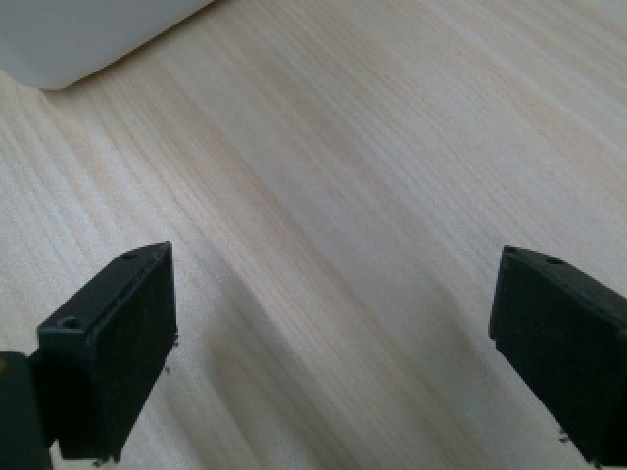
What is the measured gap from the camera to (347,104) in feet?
0.45

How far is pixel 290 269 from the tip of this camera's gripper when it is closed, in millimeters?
15

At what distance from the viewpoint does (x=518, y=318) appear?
3.48 inches

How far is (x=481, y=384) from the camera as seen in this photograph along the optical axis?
115mm

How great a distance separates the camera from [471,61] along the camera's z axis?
0.461ft

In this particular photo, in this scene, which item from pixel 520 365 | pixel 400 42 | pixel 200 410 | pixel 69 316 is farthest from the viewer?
pixel 400 42

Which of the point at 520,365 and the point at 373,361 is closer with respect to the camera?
the point at 520,365

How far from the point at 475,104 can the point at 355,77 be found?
0.04 meters

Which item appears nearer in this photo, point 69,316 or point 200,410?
point 69,316

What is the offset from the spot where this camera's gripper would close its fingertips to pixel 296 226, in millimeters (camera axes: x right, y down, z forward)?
(-8, -9, 15)

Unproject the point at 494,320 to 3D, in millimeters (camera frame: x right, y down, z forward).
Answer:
(42, 20, 101)

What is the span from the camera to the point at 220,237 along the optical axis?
0.13 metres

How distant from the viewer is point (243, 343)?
11.9 cm

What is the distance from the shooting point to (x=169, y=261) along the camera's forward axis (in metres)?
0.09

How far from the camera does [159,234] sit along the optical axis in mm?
128

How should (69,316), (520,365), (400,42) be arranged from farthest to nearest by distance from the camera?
(400,42), (520,365), (69,316)

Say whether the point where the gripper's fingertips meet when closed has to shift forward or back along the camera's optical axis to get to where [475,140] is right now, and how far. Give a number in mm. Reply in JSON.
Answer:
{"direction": "forward", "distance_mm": 21}

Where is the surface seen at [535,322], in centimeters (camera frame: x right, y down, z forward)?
(4.2, 1.7, 8.3)

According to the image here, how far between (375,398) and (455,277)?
40 mm

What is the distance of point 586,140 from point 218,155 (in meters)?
0.11

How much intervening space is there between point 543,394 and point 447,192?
6.4 centimetres

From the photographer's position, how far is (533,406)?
0.11 metres

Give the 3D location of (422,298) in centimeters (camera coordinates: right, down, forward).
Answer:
(3.0, 1.8, 12.1)

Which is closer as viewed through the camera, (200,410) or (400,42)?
(200,410)

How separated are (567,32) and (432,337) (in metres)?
0.11

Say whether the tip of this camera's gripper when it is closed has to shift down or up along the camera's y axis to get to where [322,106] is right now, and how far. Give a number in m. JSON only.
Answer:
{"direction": "up", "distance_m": 0.048}

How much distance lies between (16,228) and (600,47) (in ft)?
0.64
